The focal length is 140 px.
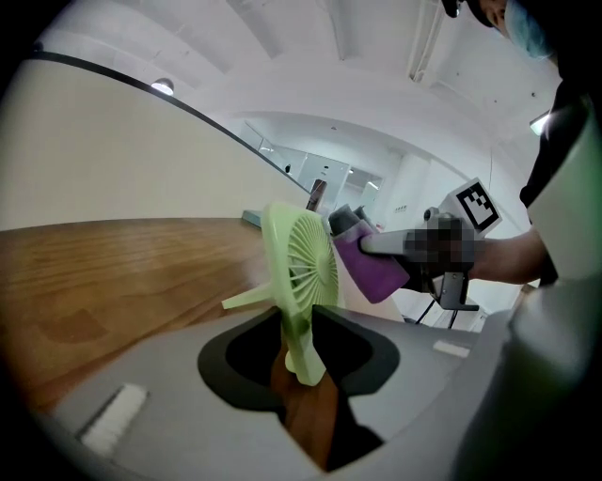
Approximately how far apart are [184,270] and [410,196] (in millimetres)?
2698

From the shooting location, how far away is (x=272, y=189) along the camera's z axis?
674 mm

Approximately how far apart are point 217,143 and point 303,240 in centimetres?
39.0

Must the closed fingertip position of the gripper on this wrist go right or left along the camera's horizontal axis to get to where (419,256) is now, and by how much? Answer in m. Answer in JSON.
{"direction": "right", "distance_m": 0.119}

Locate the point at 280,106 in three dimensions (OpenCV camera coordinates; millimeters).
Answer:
(-285, -2233, 1884)

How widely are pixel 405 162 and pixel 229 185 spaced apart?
12.628ft

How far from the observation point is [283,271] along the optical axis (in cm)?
9.4

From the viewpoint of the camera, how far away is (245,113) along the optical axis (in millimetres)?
2205

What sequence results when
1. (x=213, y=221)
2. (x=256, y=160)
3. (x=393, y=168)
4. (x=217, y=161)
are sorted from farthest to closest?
(x=393, y=168) > (x=256, y=160) > (x=213, y=221) > (x=217, y=161)

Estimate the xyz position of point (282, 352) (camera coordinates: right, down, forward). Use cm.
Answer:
(-1.6, 12.3, 12.7)

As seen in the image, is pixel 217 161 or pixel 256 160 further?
pixel 256 160

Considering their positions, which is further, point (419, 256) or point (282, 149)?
point (282, 149)

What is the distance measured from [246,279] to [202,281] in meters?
0.07

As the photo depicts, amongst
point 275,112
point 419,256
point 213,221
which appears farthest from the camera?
point 275,112

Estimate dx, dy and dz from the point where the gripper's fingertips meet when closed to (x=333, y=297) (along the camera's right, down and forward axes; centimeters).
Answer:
(3.2, 1.4, 4.0)

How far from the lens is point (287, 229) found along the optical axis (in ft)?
0.36

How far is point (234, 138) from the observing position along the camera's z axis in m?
0.35

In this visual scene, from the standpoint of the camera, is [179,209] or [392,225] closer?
[179,209]

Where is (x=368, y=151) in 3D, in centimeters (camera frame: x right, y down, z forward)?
(176.1, -215.3, 300.1)

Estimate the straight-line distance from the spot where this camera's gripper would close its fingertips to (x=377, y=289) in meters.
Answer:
0.11

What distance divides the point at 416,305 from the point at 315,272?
6.719 ft

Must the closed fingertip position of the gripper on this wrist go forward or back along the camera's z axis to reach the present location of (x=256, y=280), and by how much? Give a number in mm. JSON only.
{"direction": "forward", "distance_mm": 116}

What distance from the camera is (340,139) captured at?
3.14m

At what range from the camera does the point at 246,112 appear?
215.8 cm

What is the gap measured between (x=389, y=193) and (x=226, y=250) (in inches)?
149.38

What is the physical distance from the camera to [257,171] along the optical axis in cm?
51.5

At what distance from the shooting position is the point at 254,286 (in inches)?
8.33
